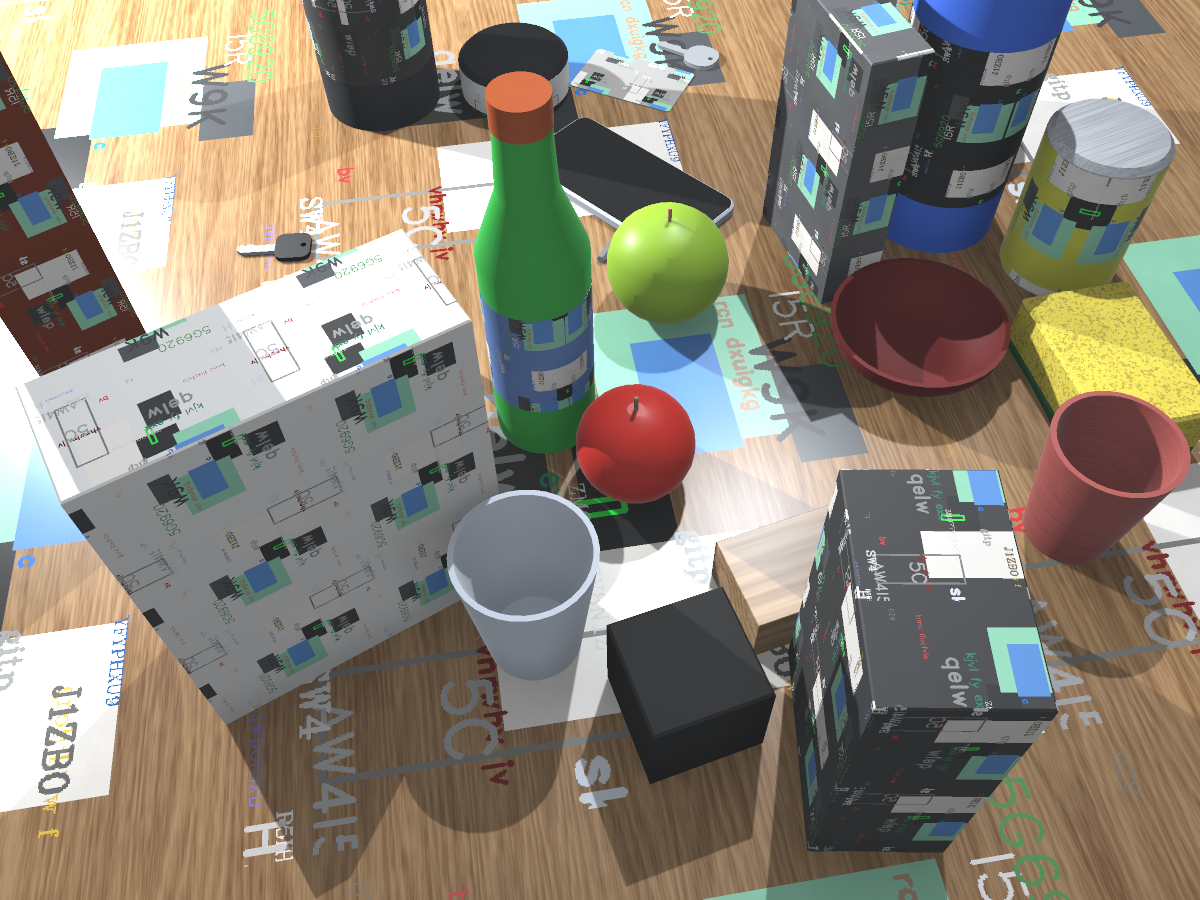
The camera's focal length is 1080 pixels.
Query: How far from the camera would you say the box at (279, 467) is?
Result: ~43.5 cm
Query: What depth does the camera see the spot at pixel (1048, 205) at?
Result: ~66.7 cm
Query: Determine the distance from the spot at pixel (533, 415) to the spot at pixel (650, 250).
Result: ~12.8 cm
